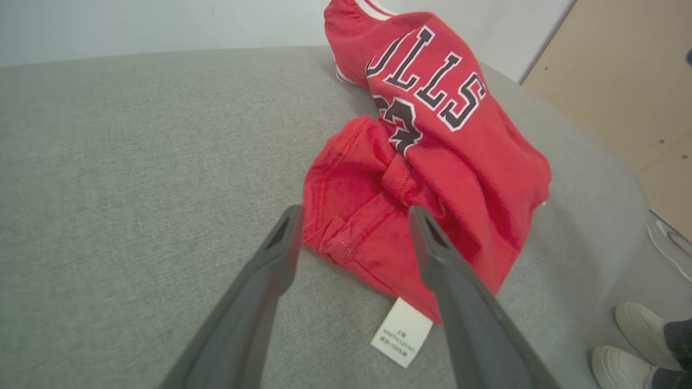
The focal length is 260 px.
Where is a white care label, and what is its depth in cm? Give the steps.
Location: (403, 333)
Edges: (386, 356), (418, 311)
Size in pixels = sqrt((418 - 386)^2 + (356 - 311)^2) = 55 px
True size: about 3.3 cm
Distance from the camera = focal length * true size / size in pixels = 260 * 3.3 / 55 = 15.6 cm
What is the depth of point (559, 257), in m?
0.235
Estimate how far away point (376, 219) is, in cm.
18.8
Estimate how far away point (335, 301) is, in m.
0.161
